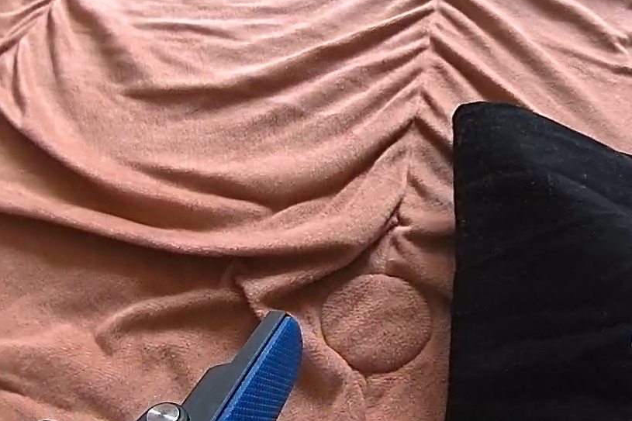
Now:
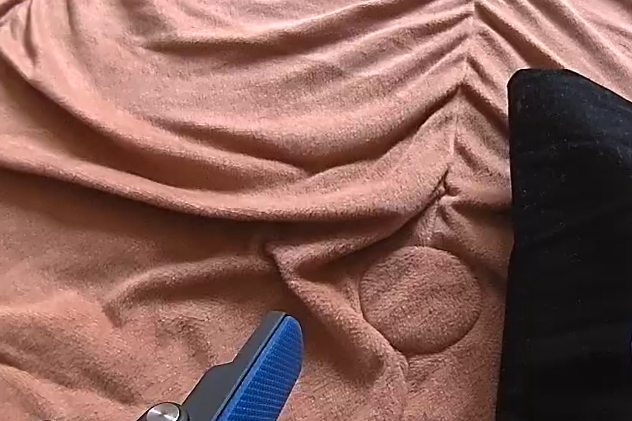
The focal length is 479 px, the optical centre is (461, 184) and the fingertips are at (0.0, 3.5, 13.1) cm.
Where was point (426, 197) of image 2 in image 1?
[378, 228]
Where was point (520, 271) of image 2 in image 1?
[462, 293]
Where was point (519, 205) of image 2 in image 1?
[460, 233]
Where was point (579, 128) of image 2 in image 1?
[513, 158]
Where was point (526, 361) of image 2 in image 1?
[467, 376]
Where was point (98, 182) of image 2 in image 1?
[86, 224]
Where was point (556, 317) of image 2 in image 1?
[497, 336]
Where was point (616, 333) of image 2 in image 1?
[547, 347]
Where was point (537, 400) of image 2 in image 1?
[479, 411]
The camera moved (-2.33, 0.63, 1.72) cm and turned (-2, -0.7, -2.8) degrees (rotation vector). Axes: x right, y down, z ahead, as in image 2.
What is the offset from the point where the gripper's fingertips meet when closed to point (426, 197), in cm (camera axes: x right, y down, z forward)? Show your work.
Same point in image 1: (378, 228)
Lens distortion: small
Without the rotation = (378, 228) rotated by (2, 0.7, 2.8) degrees = (383, 207)
Parallax in x = 383 − 426 = -43 px
Pixels from centre = 383 − 461 = -78 px
Depth = (focal length × move right − pixels from centre × move ahead) / parallax = (479 × (-2.33) − (-78) × 1.72) / (-43) = (-1116.07 − (-134.16)) / (-43) = -981.91 / (-43) = 22.8 cm
Right of the camera = (x − centre x) × depth / focal length = (426 − 461) × 22.8 / 479 = -1.7 cm
Down from the camera = (y − centre y) × depth / focal length = (197 − 184) × 22.8 / 479 = 0.6 cm
From the fingertips = (right, down, depth) − fingertips = (-1.7, 0.6, 22.8) − (0.0, 3.5, 13.1) = (-1.7, -2.9, 9.7) cm
Is that point where the fingertips would close? no
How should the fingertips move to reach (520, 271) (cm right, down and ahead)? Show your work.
Same point in image 1: (462, 293)
Lens distortion: small
Without the rotation = (462, 293) rotated by (2, 0.7, 2.8) degrees = (463, 276)
Parallax in x = 463 − 520 = -57 px
Pixels from centre = 463 − 461 = 2 px
Depth = (focal length × move right − pixels from centre × move ahead) / parallax = (479 × (-2.33) − 2 × 1.72) / (-57) = (-1116.07 − 3.44) / (-57) = -1119.51 / (-57) = 19.6 cm
Right of the camera = (x − centre x) × depth / focal length = (520 − 461) × 19.6 / 479 = 2.4 cm
Down from the camera = (y − centre y) × depth / focal length = (271 − 184) × 19.6 / 479 = 3.6 cm
From the fingertips = (right, down, depth) − fingertips = (2.4, 3.6, 19.6) − (0.0, 3.5, 13.1) = (2.4, 0.1, 6.5) cm
Is that point where the fingertips would close? no
